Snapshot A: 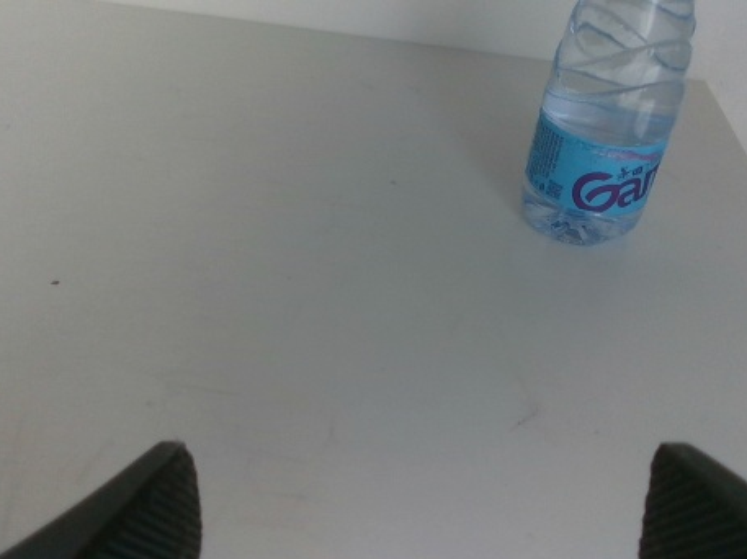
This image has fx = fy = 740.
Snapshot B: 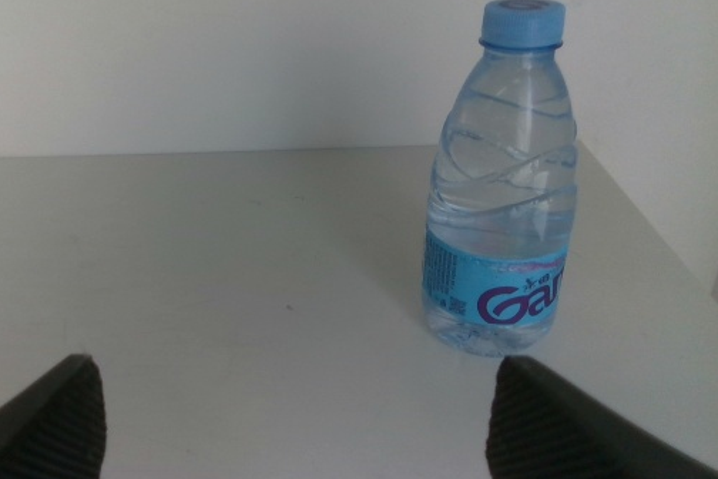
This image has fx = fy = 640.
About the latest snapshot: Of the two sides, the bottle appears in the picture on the right.
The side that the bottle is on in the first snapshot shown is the right.
